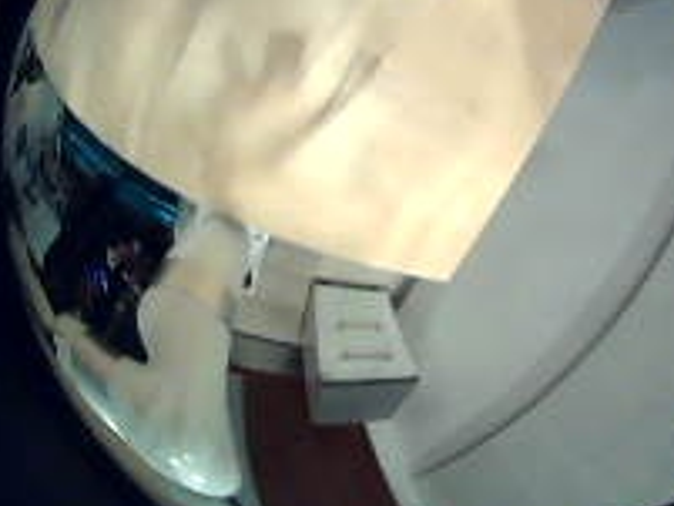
**Does point column 514, row 162 appear closer to the camera than point column 424, row 98 in this picture?
(A) No
(B) Yes**
(A)

**what is distance of point column 451, row 343 to the camera
(A) 34.8 in
(B) 71.4 in**
(A)

**How far apart, point to point, are point column 554, row 333 and point column 414, row 169?
(A) 23.1 in
(B) 11.5 in**
(A)

**distance camera point column 642, row 266
(A) 11.2 in
(B) 8.0 in**
(A)

**How far is point column 554, row 333 from me, looking through this camera?
(A) 19.7 in
(B) 29.1 in**
(A)

